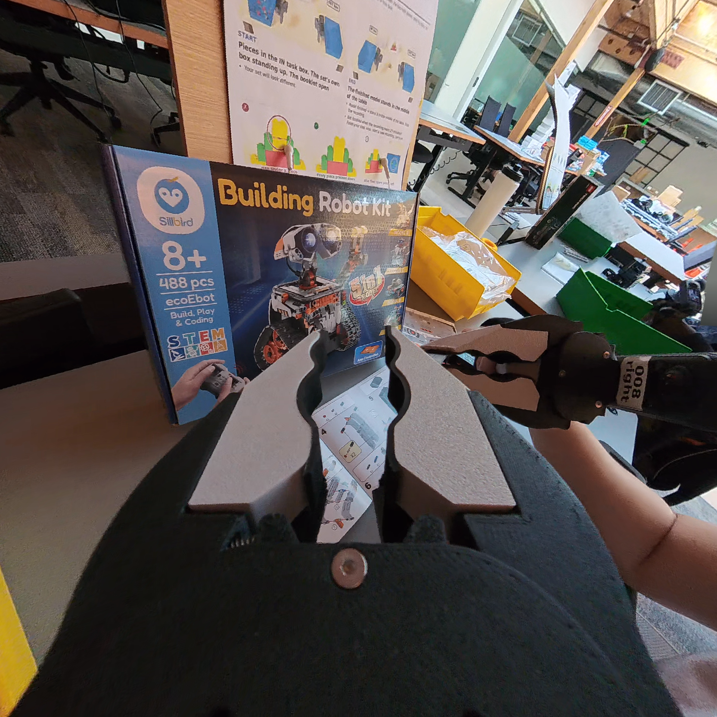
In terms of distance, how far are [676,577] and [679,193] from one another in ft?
24.262

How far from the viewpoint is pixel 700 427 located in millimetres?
174

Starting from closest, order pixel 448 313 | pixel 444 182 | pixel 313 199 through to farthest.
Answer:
pixel 313 199 → pixel 448 313 → pixel 444 182

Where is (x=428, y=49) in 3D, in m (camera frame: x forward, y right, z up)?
(0.394, 0.091, 0.406)

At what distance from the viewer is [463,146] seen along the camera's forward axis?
107.66 inches

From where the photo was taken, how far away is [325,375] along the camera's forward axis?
389 mm

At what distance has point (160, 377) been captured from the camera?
10.29 inches

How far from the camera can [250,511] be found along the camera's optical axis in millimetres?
63

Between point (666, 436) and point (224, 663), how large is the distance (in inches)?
53.62

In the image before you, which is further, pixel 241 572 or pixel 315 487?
pixel 315 487

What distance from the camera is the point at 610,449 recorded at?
21.44 inches

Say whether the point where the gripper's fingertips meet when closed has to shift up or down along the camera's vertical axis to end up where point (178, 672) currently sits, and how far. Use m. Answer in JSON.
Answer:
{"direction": "down", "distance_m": 0.056}

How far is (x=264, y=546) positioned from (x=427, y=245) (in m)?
0.665

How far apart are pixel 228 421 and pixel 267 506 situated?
29mm

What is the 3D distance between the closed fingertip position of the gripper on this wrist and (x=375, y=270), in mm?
248

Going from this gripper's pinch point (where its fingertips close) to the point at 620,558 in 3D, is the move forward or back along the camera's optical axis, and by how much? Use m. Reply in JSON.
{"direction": "forward", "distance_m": 0.198}

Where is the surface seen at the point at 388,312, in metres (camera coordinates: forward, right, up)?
(0.424, 0.043, 0.065)

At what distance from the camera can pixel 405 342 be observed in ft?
0.391

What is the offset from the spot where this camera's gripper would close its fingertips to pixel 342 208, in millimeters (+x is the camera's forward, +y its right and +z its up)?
(165, -16, 144)

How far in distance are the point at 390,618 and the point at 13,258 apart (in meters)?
1.746

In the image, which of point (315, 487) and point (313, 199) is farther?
point (313, 199)

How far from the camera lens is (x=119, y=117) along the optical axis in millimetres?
2044

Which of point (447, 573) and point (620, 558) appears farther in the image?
point (620, 558)

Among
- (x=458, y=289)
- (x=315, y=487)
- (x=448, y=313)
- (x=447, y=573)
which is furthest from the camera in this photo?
(x=448, y=313)

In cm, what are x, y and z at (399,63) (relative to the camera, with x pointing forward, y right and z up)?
(37.5, 5.1, 36.8)

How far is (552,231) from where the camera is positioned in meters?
1.173

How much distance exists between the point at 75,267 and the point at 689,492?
171.9 cm
